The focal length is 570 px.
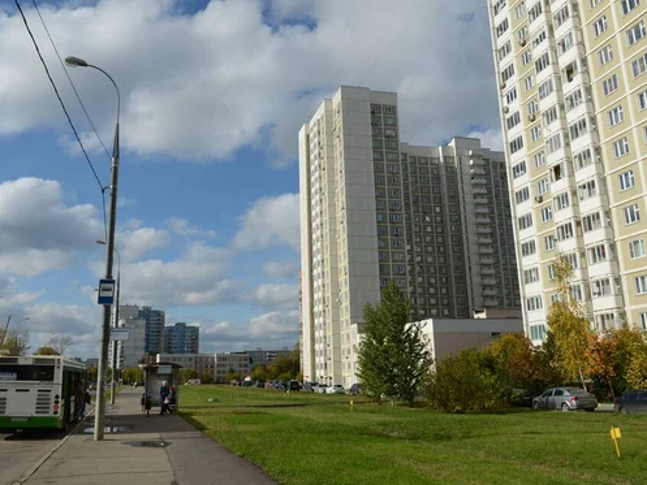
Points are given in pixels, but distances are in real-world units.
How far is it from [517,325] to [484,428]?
5982cm

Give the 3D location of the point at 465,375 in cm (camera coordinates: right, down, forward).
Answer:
(732, 685, 2944)

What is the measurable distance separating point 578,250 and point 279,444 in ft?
139

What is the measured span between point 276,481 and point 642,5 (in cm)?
4913

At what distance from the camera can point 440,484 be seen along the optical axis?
9.56 metres

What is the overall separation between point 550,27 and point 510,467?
54759 millimetres

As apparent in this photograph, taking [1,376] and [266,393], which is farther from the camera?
[266,393]

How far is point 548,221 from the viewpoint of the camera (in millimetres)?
55342

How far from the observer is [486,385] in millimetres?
29274

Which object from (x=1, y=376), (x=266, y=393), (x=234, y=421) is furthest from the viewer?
(x=266, y=393)

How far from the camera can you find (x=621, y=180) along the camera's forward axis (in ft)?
155

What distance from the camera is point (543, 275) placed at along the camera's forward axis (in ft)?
182

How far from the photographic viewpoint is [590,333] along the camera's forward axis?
42603 mm

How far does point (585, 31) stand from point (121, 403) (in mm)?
51320

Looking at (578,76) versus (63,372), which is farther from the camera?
(578,76)

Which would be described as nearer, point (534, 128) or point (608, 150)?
point (608, 150)

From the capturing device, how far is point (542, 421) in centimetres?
2252

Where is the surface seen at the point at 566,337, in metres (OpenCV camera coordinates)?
(17.48, 6.83, 40.98)

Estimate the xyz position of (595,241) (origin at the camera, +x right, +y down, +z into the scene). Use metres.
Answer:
(23.32, -0.11, 48.88)

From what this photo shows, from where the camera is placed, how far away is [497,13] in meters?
65.0

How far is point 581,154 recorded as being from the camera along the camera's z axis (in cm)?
5113

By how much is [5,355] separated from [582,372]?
36451 millimetres

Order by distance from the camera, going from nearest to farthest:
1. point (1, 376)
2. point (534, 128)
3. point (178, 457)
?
1. point (178, 457)
2. point (1, 376)
3. point (534, 128)
